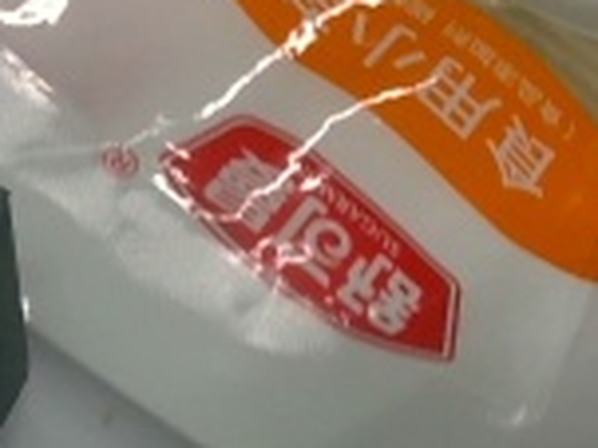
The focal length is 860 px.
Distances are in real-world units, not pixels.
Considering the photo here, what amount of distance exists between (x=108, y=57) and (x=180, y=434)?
0.060 m

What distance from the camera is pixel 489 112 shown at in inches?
6.55

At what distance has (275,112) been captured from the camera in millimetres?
145

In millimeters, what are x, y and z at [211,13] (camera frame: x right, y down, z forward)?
(-15, -36, 148)

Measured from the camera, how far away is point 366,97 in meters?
0.155

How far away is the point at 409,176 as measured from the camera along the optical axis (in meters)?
0.152

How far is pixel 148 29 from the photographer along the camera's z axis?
141 millimetres

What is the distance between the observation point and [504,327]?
0.493ft

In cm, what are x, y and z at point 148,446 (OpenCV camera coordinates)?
(-2.1, 3.1, 11.9)

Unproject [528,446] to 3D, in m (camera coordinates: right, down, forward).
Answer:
(0.038, 0.037, 0.143)

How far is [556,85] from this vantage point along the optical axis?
0.592 ft

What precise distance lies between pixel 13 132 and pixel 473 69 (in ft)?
0.290

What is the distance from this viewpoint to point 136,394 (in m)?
0.122

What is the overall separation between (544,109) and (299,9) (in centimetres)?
5.4

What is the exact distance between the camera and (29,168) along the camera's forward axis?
0.128m
